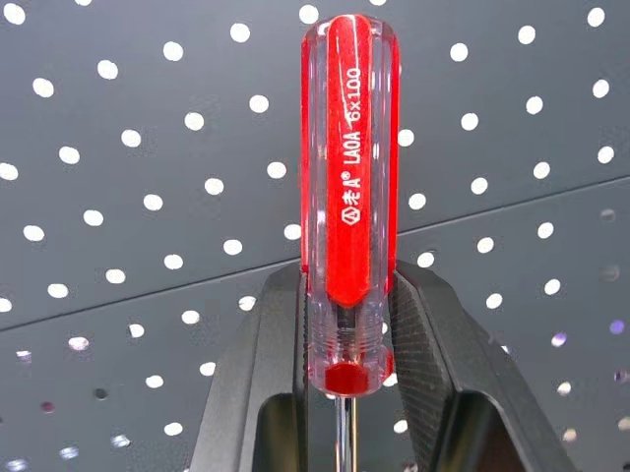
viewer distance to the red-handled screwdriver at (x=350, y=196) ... 8.5 centimetres
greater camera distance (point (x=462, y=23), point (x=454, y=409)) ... point (x=462, y=23)
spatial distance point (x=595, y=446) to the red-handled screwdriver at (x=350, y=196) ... 17.6 centimetres
